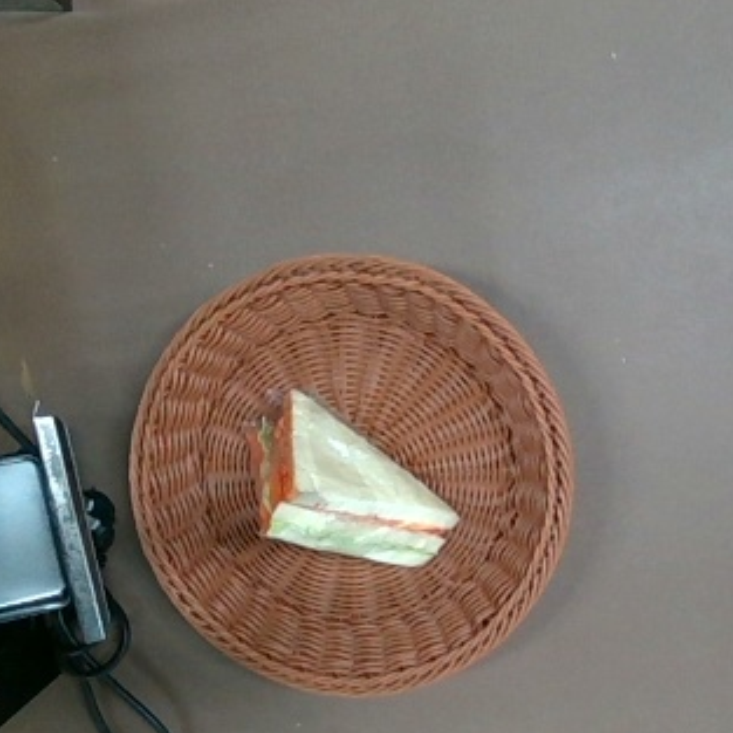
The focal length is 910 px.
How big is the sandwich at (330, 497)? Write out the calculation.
Actual span ≈ 14.7 cm
Opposite edges: (250, 438), (421, 565)
Apparent span = √((421 − 250)² + (565 − 438)²) = 213 px
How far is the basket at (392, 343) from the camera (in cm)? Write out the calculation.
Actual span ≈ 28.9 cm
Opposite edges: (132, 475), (572, 475)
Apparent span = 572 − 132 = 440 px
Distance from the camera = focal length × actual span / apparent span = 910 × 28.9 / 440 = 59.8 cm
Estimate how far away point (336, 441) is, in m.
0.573
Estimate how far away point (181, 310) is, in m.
0.635
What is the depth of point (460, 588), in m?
0.639
